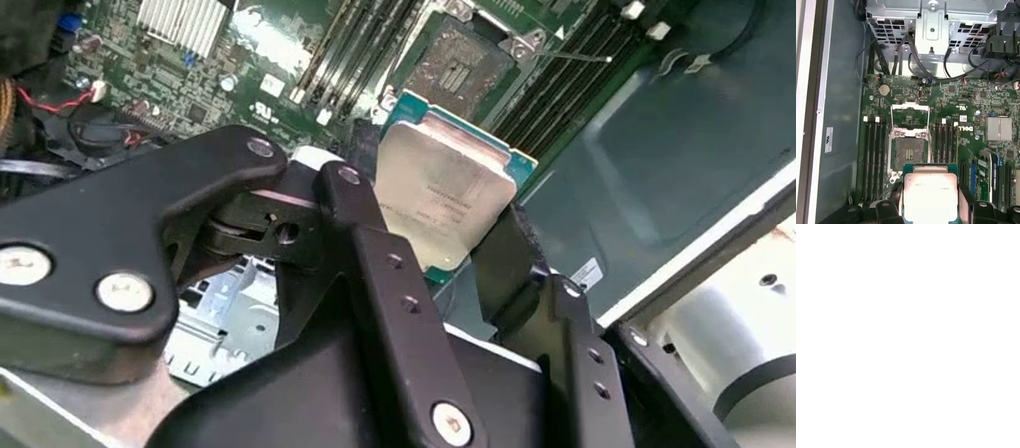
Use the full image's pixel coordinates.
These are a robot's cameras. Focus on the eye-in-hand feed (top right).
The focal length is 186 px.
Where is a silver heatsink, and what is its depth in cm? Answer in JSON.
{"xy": [999, 128], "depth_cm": 32.5}
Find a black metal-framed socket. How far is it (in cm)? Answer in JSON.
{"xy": [907, 151], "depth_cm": 32.8}
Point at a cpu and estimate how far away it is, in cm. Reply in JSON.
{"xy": [930, 193], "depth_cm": 14.5}
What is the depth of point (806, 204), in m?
0.18
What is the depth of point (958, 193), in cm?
14.6
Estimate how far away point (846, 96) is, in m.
0.27
